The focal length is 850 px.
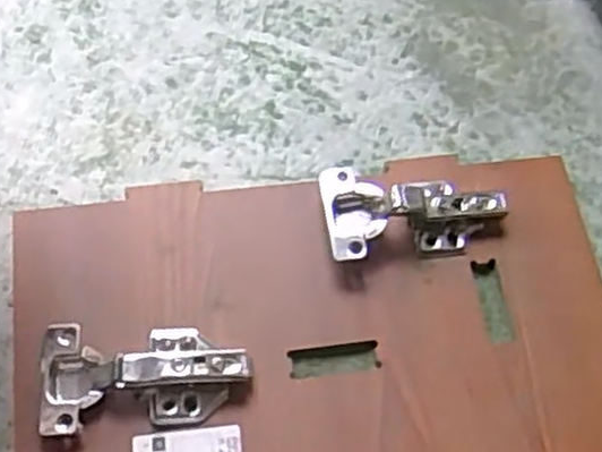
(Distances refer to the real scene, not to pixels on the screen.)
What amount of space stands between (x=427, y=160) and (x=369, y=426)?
175 mm

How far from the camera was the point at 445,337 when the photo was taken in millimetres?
514

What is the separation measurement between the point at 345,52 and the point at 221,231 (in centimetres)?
17.0

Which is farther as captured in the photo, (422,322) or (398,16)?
(398,16)

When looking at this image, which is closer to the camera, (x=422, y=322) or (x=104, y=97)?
(x=422, y=322)

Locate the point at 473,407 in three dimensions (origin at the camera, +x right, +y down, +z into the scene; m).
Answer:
(0.099, 0.104, 0.500)

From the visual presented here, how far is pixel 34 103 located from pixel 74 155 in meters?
0.050

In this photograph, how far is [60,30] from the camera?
0.600m

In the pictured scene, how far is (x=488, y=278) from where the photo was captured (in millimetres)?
530

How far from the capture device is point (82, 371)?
1.585 ft

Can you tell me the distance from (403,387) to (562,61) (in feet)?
0.871

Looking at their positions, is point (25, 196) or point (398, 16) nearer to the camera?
point (25, 196)

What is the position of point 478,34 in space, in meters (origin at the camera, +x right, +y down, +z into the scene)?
(0.127, -0.137, 0.608)

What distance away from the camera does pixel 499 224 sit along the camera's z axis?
1.749 feet

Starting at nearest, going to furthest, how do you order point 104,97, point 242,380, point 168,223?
point 242,380 < point 168,223 < point 104,97

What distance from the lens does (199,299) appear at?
1.670 feet

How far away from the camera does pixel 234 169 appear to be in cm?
56.7

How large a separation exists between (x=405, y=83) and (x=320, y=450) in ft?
0.850

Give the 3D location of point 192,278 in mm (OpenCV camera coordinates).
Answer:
(-65, 31, 515)

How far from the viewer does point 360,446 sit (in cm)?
48.6

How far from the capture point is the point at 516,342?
0.520 m

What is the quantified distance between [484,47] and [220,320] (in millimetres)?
274

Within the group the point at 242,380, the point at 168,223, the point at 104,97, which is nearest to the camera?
the point at 242,380
